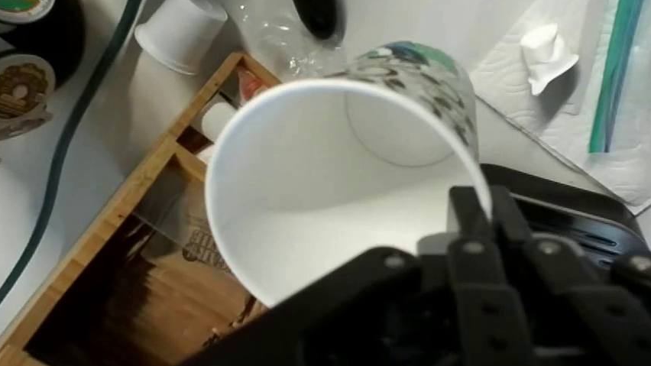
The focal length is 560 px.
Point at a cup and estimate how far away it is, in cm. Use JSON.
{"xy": [176, 36], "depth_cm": 36.9}
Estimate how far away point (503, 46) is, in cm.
39.4
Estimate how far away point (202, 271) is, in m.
0.294
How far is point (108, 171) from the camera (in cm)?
49.2
